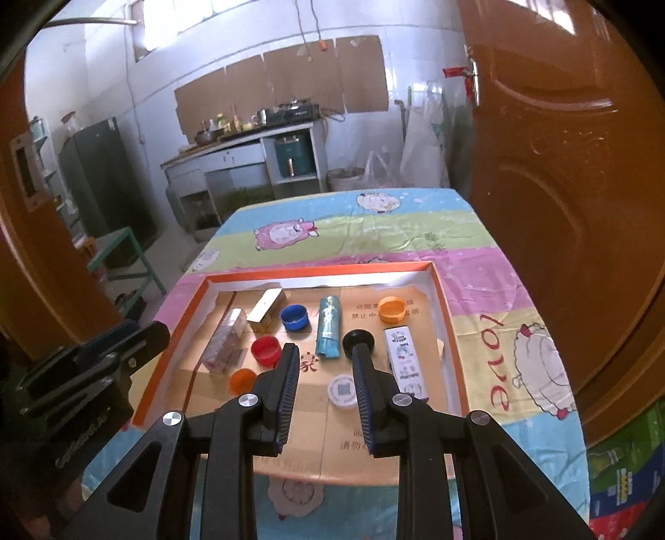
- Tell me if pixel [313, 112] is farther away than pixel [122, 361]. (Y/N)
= Y.
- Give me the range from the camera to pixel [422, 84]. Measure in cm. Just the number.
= 140.1
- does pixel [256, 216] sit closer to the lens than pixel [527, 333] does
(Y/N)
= N.
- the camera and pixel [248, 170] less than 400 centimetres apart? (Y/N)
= Y.
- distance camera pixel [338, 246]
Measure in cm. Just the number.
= 39.2
